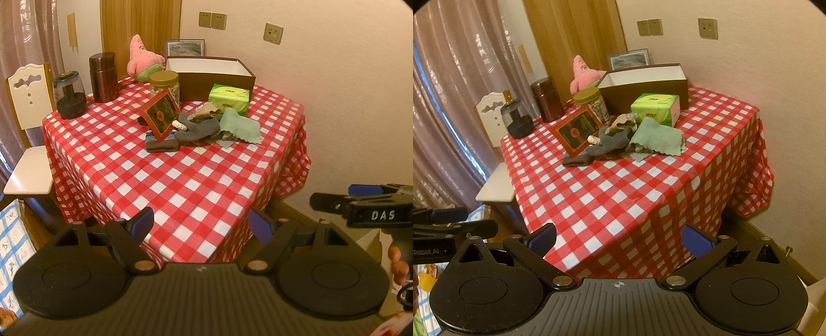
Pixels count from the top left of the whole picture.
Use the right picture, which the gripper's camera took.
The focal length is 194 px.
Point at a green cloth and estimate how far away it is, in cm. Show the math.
Location: (656, 137)
Edge pixels: (637, 129), (682, 144)
Apparent size = sqrt((682 - 637)^2 + (144 - 129)^2) = 47 px
Physical size ≈ 12.6 cm
Distance = focal length * physical size / apparent size = 194 * 12.6 / 47 = 52.0 cm
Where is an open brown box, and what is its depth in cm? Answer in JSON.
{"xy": [645, 82], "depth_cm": 59.3}
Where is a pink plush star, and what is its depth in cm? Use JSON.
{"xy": [584, 75], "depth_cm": 81.1}
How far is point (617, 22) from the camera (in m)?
0.839
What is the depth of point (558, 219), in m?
0.414
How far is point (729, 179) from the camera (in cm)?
58.8
